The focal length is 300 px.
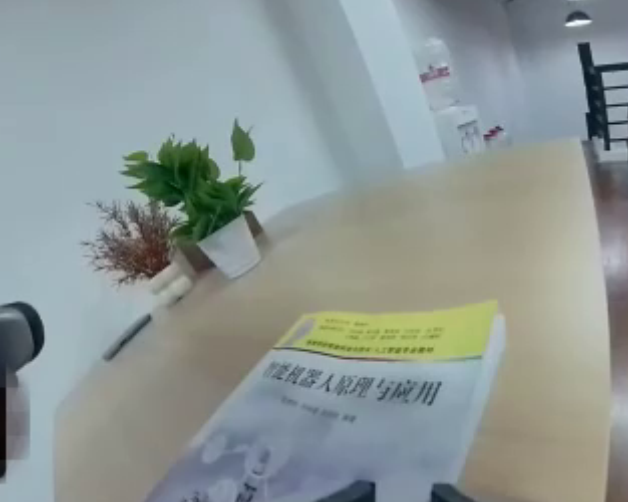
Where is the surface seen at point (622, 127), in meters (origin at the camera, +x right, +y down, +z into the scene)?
(2.969, -1.554, 2.117)

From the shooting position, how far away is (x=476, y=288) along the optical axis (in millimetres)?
215

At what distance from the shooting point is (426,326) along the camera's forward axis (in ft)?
0.60

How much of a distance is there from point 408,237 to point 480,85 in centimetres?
390.8

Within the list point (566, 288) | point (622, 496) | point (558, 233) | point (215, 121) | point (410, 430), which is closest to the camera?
point (410, 430)

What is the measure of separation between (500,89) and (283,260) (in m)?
4.61

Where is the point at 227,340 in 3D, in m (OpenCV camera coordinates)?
(-0.110, 0.105, 0.372)

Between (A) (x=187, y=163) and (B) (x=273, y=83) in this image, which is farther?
(B) (x=273, y=83)

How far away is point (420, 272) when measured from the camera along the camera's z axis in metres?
0.28

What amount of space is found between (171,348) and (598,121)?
4089 millimetres

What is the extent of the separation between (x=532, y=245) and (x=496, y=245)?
0.120 ft

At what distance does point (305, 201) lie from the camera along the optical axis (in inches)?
45.11

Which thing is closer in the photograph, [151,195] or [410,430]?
[410,430]

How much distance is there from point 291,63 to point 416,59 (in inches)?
34.30

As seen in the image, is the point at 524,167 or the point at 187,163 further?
the point at 187,163

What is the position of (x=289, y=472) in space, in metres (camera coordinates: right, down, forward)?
(-0.019, 0.112, 0.133)

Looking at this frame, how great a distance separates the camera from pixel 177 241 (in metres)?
0.62

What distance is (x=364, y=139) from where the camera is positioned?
1491 mm

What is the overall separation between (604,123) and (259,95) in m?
3.25

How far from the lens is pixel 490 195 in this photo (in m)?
0.39

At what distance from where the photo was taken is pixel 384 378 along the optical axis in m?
0.16

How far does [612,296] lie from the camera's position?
90.8 centimetres

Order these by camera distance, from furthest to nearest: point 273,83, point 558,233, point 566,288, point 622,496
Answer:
point 273,83 → point 622,496 → point 558,233 → point 566,288
